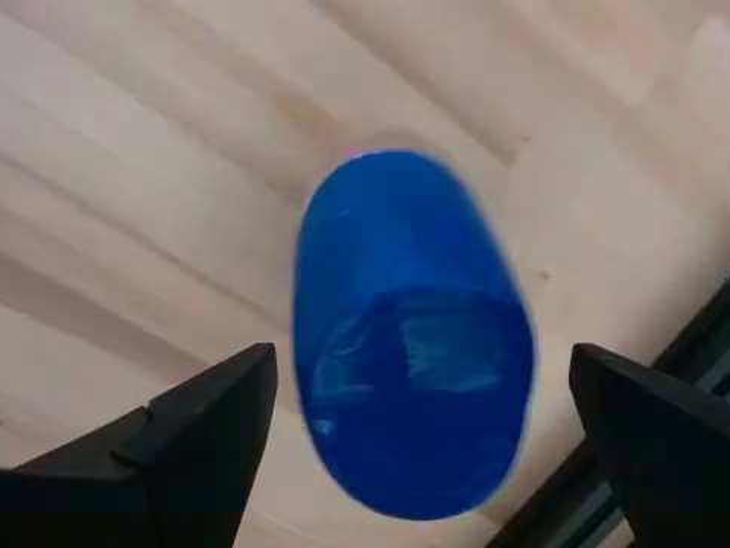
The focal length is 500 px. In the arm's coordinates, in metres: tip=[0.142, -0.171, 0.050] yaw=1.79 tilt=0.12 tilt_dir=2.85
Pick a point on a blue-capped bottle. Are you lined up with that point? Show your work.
Blue-capped bottle: pixel (412, 335)
Spot straight below the gripper: (431, 361)
Error right in the picture ≈ -0.007 m
Error up in the picture ≈ 0.016 m
Picture right, in the arm's axes = (cos(yaw), sin(yaw)) = (cos(1.79), sin(1.79)) = (-0.217, 0.976)
Picture up, in the arm's axes = (-sin(yaw), cos(yaw)) = (-0.976, -0.217)
Move = error right × picture right + error up × picture up = -0.007 × (-0.217, 0.976) + 0.016 × (-0.976, -0.217) = (-0.014, -0.010) m
Goal = tip + move = (0.142, -0.171) + (-0.014, -0.010) = (0.128, -0.181) m
Distance to move = √((-0.014)² + (-0.010)²) = 0.017 m
Lined up (within 0.02 m)? 0.017 < 0.02, so yes
